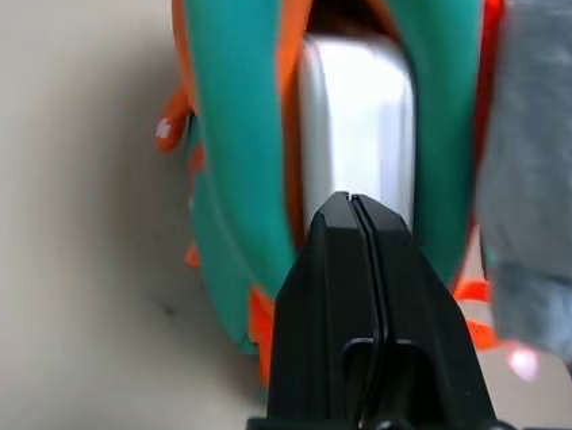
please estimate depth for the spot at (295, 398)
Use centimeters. 7.8 cm
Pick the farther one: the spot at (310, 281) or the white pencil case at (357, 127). the white pencil case at (357, 127)
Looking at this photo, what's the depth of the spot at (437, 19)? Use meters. 0.144 m
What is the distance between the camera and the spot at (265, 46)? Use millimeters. 142 mm
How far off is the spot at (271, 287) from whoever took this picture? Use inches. 6.3 in
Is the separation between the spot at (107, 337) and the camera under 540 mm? yes
